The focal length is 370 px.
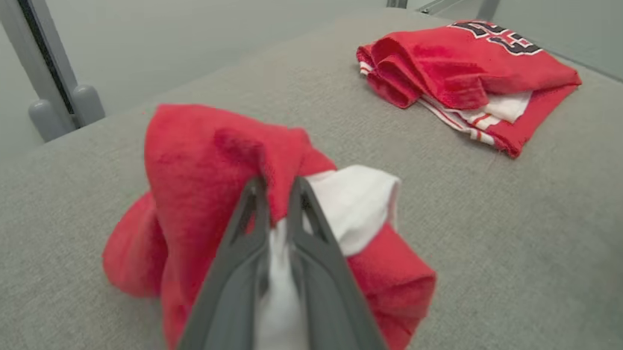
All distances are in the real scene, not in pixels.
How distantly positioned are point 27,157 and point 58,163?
0.036 m

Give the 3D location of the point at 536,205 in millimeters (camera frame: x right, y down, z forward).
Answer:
(169, 23, 286)

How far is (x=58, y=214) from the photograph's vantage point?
0.246m

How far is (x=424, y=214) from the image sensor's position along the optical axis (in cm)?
27.0

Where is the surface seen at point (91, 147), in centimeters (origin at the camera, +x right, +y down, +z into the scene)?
(-19.5, -2.4, 30.7)

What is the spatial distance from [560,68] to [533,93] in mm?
53

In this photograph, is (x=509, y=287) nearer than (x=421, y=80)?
Yes

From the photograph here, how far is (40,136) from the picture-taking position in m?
0.571

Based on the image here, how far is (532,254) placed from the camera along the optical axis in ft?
0.841

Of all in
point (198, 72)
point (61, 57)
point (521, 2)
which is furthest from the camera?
point (521, 2)

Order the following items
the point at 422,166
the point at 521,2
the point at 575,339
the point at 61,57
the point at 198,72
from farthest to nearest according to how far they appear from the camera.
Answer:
the point at 521,2
the point at 198,72
the point at 61,57
the point at 422,166
the point at 575,339

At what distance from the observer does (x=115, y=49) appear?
0.593 meters

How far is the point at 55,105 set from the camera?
57.4 centimetres

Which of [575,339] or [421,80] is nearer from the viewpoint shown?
[575,339]

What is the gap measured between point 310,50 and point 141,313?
0.370m

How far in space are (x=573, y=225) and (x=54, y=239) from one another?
0.363 m

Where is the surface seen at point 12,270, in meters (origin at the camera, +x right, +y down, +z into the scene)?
(-0.187, 0.060, 0.212)

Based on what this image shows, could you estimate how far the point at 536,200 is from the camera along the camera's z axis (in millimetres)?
289

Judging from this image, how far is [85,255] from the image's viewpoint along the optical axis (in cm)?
22.3

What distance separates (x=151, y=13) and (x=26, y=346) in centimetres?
57.9

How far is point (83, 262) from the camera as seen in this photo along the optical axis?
0.219m

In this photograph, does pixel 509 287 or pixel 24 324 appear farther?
pixel 509 287

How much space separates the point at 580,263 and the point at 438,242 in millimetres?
96
